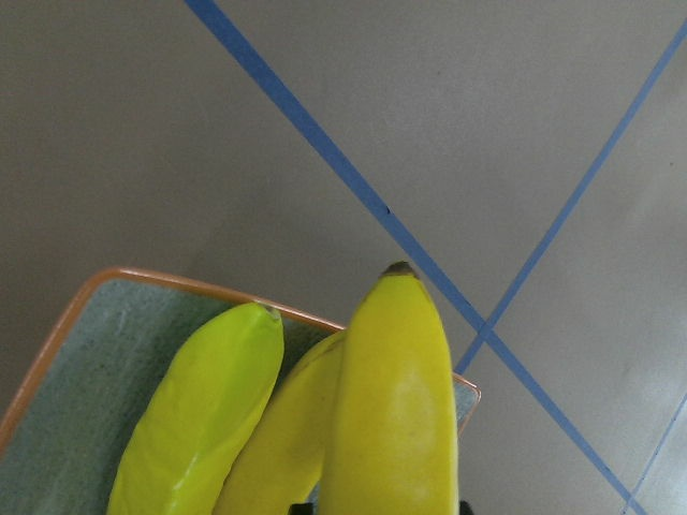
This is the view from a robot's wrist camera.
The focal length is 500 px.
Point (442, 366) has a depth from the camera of 6 inches.
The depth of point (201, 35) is 8 inches.
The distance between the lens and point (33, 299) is 8 inches.
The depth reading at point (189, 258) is 9 inches.
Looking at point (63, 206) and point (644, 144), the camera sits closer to point (63, 206).
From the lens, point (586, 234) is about 16 inches away.
